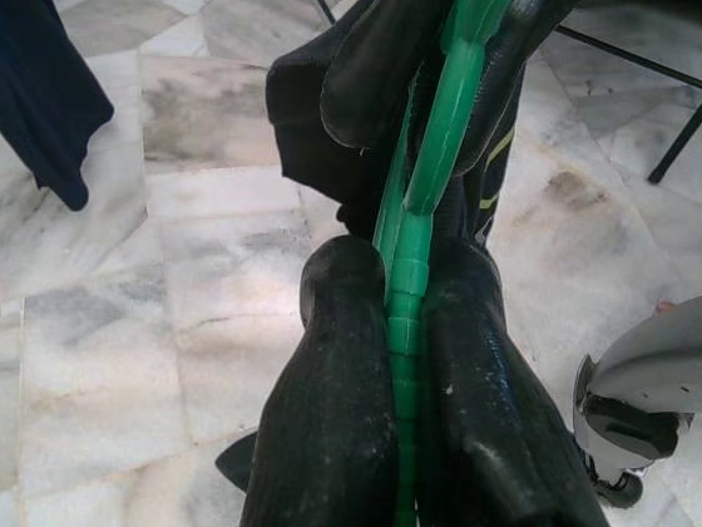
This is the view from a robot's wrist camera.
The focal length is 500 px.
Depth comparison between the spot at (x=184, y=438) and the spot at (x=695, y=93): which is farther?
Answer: The spot at (x=695, y=93)
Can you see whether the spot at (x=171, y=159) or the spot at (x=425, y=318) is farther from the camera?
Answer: The spot at (x=171, y=159)
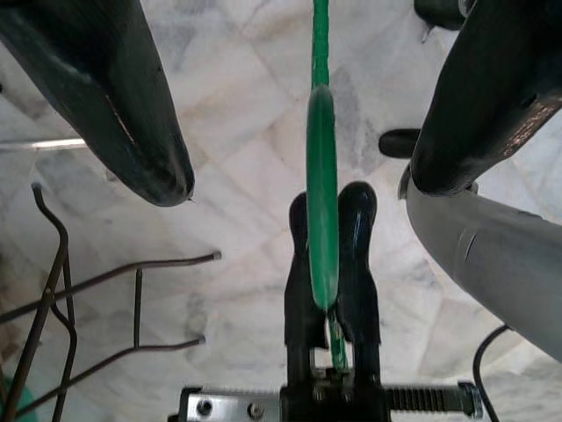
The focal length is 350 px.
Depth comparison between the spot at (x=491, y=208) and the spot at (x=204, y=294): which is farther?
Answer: The spot at (x=204, y=294)
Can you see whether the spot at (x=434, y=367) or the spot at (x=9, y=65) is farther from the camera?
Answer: The spot at (x=434, y=367)
